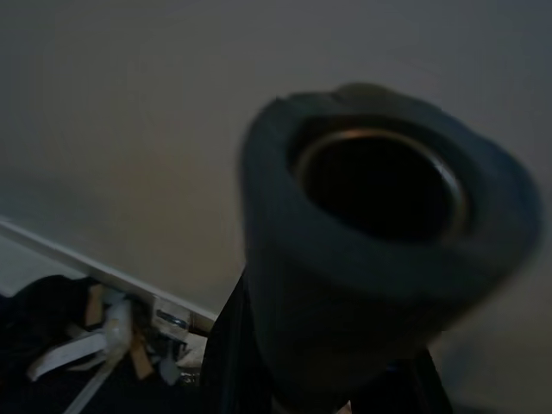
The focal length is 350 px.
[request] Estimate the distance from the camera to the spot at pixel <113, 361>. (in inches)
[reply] 22.9 in
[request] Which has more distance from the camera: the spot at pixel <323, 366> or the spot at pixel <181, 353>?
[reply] The spot at pixel <181, 353>
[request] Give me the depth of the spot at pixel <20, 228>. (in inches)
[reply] 27.3 in
